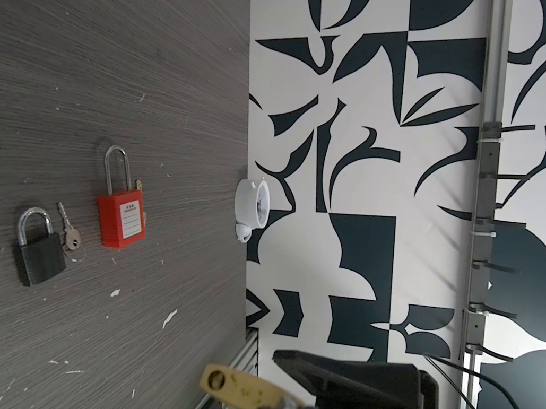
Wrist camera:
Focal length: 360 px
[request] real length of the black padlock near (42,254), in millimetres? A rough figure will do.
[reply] 51
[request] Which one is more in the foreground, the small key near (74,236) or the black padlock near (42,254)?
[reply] black padlock
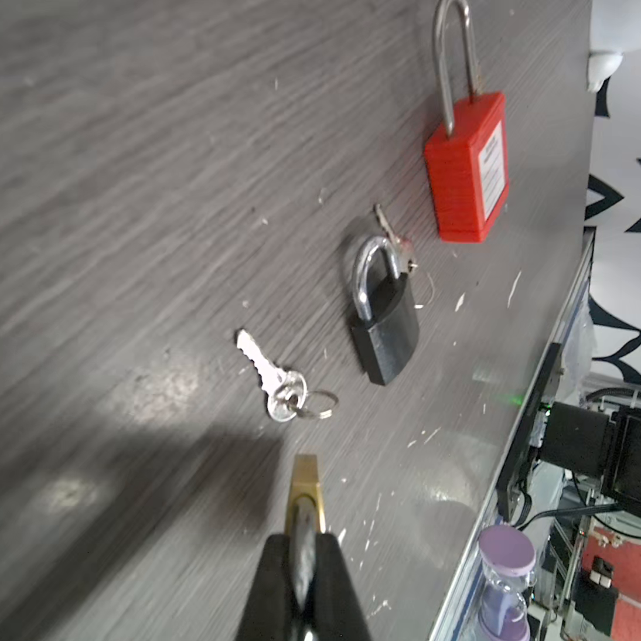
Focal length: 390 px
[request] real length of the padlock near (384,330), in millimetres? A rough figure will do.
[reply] 51
